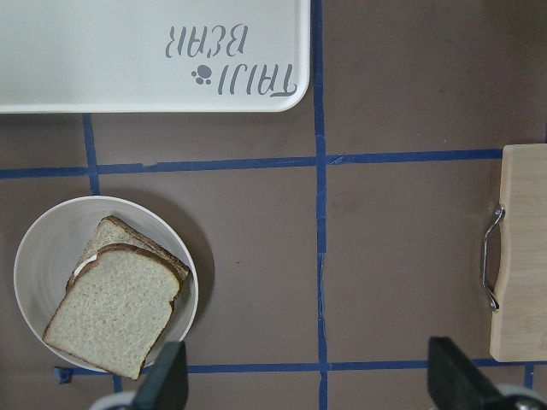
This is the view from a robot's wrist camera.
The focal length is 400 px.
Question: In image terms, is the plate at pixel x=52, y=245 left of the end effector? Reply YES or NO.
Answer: YES

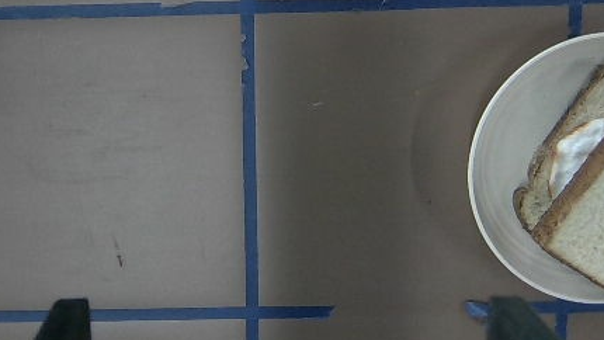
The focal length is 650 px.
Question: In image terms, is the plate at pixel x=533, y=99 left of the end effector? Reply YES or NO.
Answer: NO

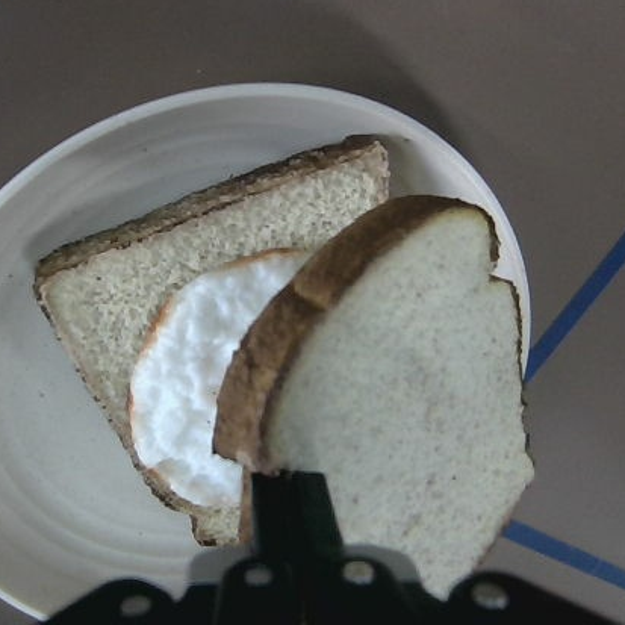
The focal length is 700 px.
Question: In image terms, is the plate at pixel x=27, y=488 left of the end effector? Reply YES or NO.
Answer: YES

